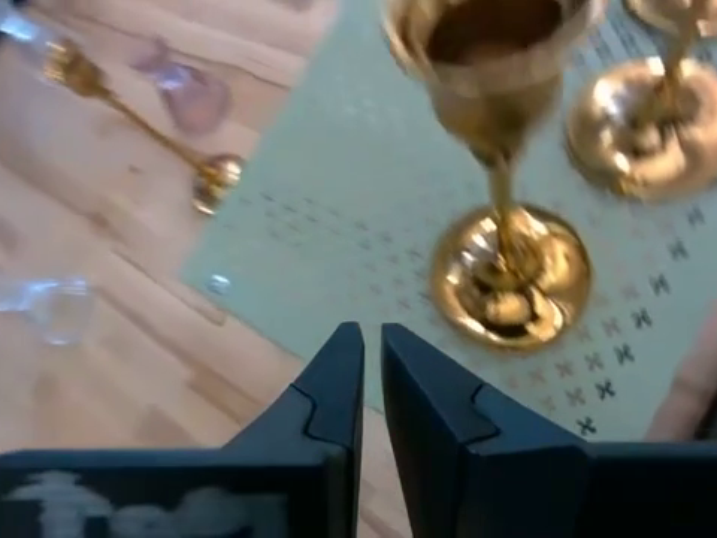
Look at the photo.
Give the depth of point 617,183 relative to the camera. Measure in mm.
about 218 mm
Check if point 48,401 is closer to camera than point 6,78.
yes
What's the range from the camera to point 66,97? Measure in mm.
about 568 mm
Camera-to-point 214,325 range? Measure in mm.
about 428 mm
how far is it point 48,401 to point 66,97
Measure in mm.
about 359 mm
What is the distance between the camera and point 371,347? Measure in mm.
about 231 mm
For the log: distance between point 617,183 and point 6,78? Measure in mm.
about 732 mm
Report the depth value at point 283,305. Measure in mm.
about 247 mm
